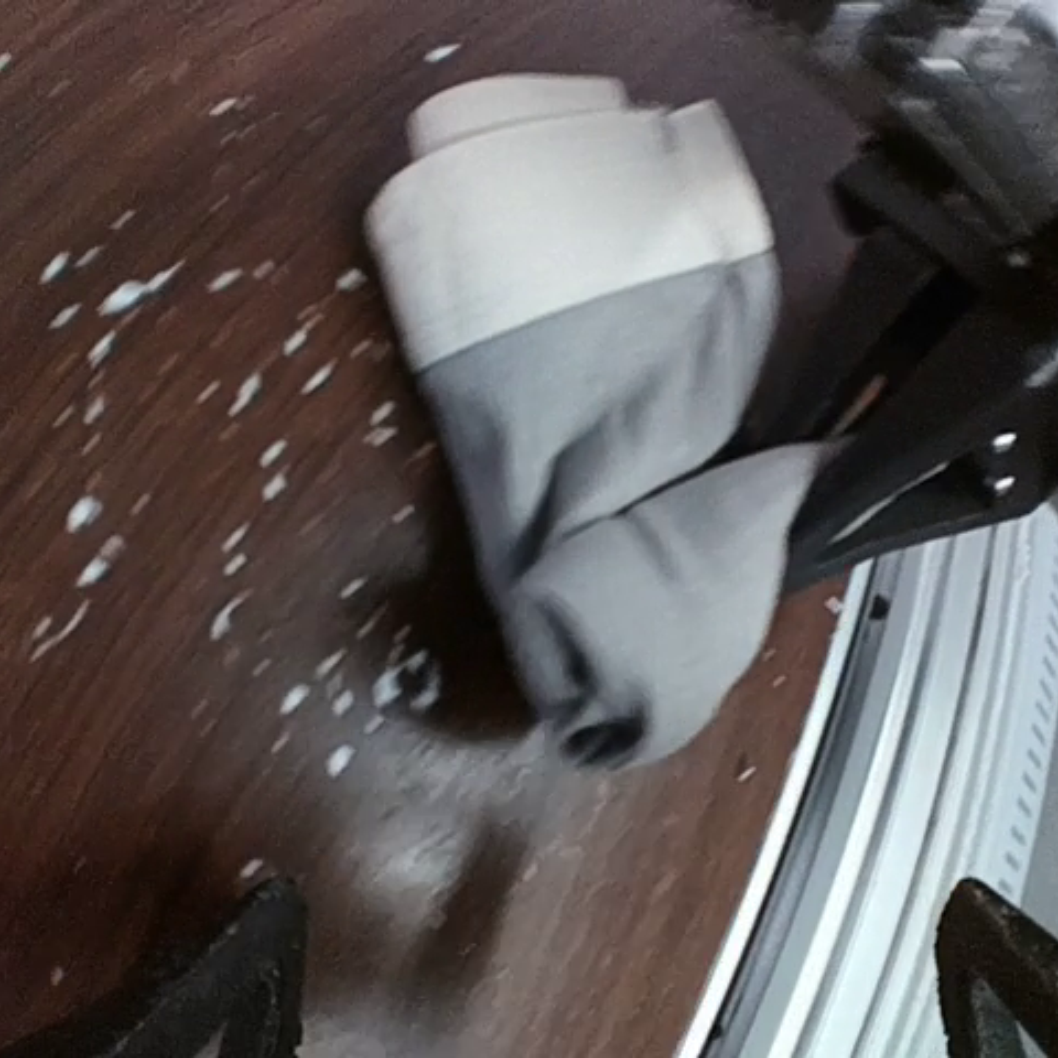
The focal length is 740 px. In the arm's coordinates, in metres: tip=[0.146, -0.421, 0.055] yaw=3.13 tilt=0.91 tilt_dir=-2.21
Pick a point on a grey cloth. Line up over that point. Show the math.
Grey cloth: pixel (576, 243)
Going straight down, the gripper lands at: (480, 876)
Gap right in the picture ≈ -0.003 m
Gap up in the picture ≈ 0.114 m
Picture right, in the arm's axes = (cos(yaw), sin(yaw)) = (cos(3.13), sin(3.13)) = (-1.000, 0.012)
Picture up, in the arm's axes = (-sin(yaw), cos(yaw)) = (-0.012, -1.000)
Move = gap right · picture right + gap up · picture up = -0.003 · (-1.000, 0.012) + 0.114 · (-0.012, -1.000) = (0.002, -0.114) m
New position = tip + move = (0.146, -0.421) + (0.002, -0.114) = (0.148, -0.535) m
Length of the move = √(0.002² + (-0.114)²) = 0.114 m
Lined up before moving (within 0.02 m)? 0.114 ≥ 0.02, so no
